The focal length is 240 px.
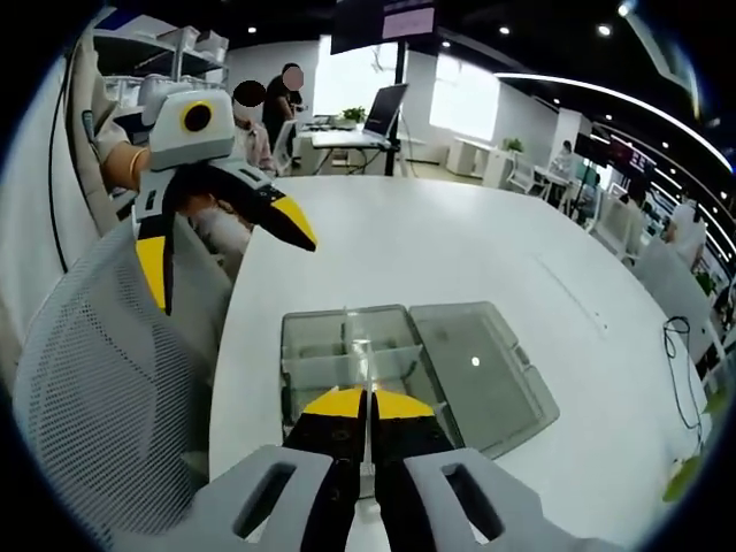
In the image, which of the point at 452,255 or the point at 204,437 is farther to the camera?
the point at 452,255

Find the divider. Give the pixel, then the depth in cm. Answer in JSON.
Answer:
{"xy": [365, 359], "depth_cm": 18.2}

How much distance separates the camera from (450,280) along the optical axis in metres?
0.35

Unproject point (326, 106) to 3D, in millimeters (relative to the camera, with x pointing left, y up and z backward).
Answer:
(781, 3195, -3554)

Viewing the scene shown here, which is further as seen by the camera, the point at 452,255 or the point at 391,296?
the point at 452,255

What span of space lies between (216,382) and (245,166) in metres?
0.21

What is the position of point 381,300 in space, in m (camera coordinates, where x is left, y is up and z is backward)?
(-0.015, -0.024, -0.303)

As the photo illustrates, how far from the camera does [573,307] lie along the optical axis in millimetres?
322

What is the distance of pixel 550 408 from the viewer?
0.521ft

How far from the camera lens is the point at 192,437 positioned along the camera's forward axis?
5.75 inches

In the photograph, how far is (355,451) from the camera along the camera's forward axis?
2.42 inches

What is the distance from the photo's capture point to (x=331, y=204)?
53.2 centimetres

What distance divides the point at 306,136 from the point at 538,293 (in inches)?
88.09

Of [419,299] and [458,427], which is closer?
[458,427]

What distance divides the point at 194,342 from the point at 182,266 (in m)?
0.09

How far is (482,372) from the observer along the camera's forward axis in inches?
7.85

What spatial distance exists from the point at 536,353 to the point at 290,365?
0.28 m

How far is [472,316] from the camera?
255mm
